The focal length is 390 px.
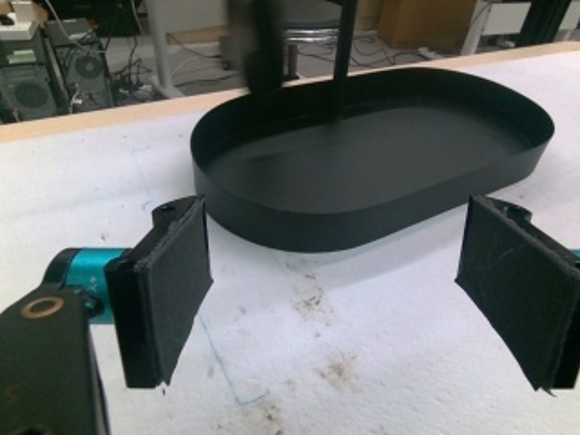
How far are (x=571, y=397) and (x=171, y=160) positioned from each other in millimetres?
275

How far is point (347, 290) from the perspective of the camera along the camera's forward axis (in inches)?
8.19

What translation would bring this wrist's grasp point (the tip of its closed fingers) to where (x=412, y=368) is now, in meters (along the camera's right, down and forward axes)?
(0.043, 0.061, 0.063)

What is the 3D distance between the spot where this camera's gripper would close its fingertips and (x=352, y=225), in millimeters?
109

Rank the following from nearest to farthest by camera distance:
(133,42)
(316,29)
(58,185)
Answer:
(58,185)
(316,29)
(133,42)

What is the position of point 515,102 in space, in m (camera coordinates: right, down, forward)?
(0.203, -0.103, 0.345)

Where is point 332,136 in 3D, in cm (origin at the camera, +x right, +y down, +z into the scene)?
(3.6, -6.7, 32.7)

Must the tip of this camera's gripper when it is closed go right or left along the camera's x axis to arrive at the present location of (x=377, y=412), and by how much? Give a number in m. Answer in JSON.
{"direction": "right", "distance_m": 0.024}

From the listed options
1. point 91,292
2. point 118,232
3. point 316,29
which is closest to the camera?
point 91,292

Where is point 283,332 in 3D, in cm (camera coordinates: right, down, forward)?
(-0.3, 5.5, 18.8)

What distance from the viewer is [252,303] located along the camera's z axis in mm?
200

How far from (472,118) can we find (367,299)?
25.2 cm

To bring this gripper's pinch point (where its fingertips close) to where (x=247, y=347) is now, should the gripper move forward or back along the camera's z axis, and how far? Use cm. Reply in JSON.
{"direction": "forward", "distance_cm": 6.8}

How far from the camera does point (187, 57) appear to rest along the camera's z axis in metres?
2.154

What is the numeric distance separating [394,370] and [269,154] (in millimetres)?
183

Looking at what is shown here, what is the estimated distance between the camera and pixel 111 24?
87.90 inches

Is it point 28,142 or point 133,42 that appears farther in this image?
point 133,42

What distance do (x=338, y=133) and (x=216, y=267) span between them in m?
0.172

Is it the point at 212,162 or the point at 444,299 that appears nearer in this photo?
the point at 444,299

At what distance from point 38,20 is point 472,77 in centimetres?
156.1

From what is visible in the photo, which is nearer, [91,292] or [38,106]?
[91,292]

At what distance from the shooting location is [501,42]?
2.431m

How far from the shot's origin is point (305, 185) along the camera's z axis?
27.6 cm

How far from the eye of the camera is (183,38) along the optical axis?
2.295 metres

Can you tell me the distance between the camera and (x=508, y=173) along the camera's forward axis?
10.82 inches

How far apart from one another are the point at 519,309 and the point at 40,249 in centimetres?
23.4

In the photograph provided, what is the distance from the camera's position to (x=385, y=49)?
8.203 feet
